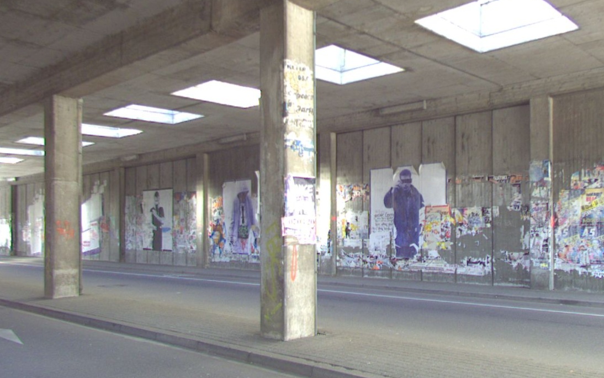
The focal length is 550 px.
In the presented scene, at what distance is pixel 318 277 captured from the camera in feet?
23.4

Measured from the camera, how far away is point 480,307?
1037 centimetres

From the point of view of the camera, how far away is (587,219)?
1187 centimetres

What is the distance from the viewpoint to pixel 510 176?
43.4 feet

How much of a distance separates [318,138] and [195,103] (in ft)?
29.2

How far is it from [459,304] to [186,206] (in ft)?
50.4

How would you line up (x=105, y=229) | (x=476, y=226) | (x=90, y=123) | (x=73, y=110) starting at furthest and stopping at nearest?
(x=105, y=229) > (x=90, y=123) > (x=476, y=226) > (x=73, y=110)

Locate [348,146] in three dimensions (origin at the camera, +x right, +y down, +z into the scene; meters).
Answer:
(1.47, -1.27, 17.14)

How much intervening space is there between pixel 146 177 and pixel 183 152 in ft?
11.7

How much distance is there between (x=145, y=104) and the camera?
1556cm

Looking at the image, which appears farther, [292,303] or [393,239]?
[393,239]

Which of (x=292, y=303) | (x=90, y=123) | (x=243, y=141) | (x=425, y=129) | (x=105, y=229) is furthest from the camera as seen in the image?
(x=105, y=229)

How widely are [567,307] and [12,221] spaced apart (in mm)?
37409

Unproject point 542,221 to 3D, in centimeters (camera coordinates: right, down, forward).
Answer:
(565, 73, 1241)

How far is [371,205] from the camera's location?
16.5 meters

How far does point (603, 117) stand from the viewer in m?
11.7

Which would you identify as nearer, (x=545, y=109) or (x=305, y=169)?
(x=305, y=169)

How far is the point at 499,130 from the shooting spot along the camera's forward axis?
13.6 m

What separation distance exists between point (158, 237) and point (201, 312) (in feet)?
55.4

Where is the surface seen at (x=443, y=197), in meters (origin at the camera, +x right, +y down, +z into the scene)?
(3.85, 0.21, 14.72)

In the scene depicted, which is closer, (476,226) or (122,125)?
(476,226)

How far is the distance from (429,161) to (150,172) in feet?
49.9

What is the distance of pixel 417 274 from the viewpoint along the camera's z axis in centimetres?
1521
